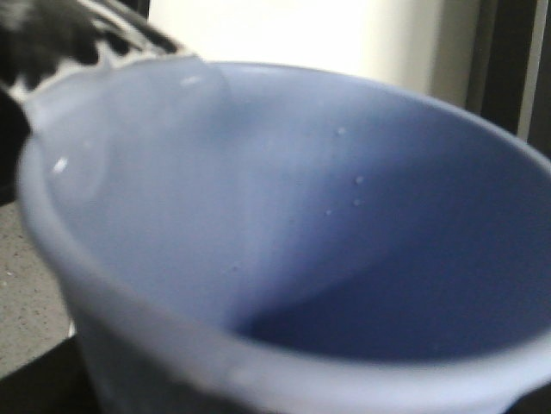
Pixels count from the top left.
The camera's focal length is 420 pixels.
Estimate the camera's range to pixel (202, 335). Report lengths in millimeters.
66 mm

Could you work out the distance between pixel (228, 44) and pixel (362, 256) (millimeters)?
296 mm

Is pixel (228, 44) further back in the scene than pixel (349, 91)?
Yes

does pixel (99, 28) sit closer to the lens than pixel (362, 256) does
No

